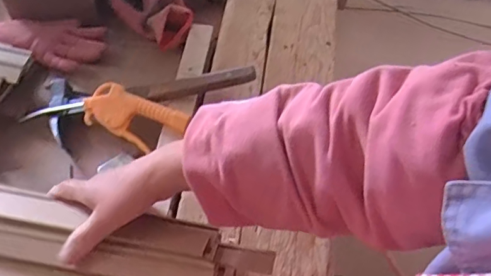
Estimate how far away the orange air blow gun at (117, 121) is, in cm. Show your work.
Edge pixels: (20, 120), (189, 116)
Physical size ≈ 20.8 cm
Apparent size = √((189 − 20)² + (120 − 116)²) = 169 px
Focal length ≈ 480 px
Depth = focal length × physical size ÷ apparent size = 480 × 20.8 ÷ 169 = 59.1 cm
